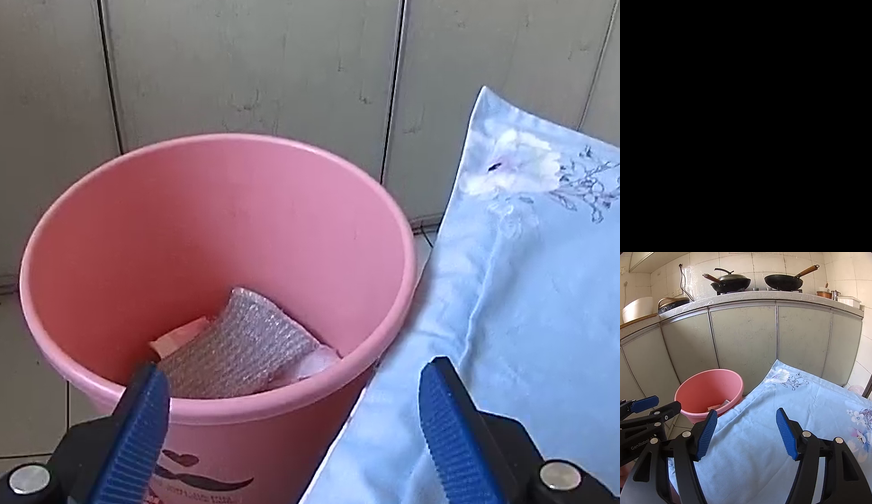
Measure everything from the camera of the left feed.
As for the point at column 51, row 401 and the pink bucket located at column 212, row 243, the farther away is the point at column 51, row 401.
The distance between the lens and the point at column 190, row 74 is 68.1 centimetres.
The point at column 126, row 313 is at a depth of 39.6 centimetres.
